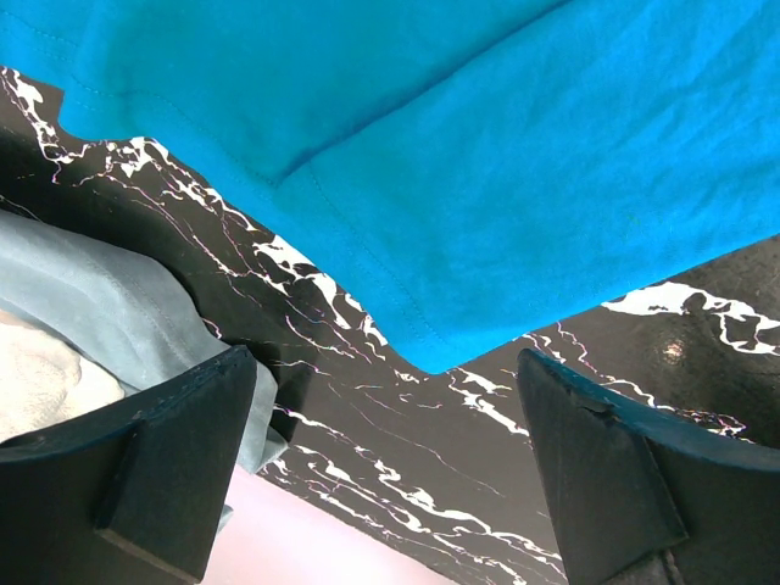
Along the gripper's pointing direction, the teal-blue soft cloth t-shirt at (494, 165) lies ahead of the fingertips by 1.9 in.
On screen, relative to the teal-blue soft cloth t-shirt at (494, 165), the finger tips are lower.
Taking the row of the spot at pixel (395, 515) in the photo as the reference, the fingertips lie above it.
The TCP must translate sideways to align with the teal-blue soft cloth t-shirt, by 1.4 in right.
